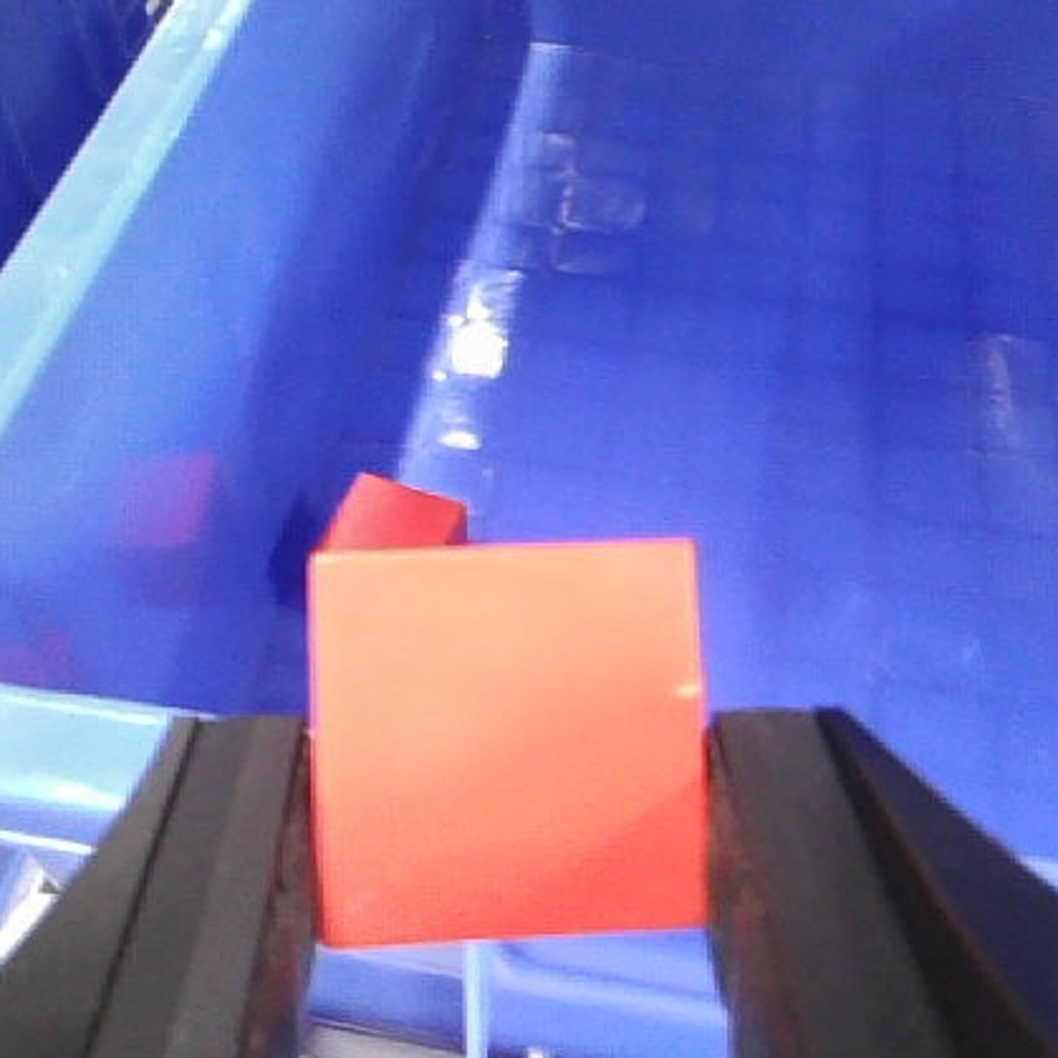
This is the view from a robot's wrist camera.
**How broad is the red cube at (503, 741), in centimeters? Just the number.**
3.3

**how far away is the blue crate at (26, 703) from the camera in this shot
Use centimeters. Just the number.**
19.0

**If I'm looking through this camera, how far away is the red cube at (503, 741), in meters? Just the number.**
0.105

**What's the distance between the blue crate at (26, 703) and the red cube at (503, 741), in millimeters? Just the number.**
112

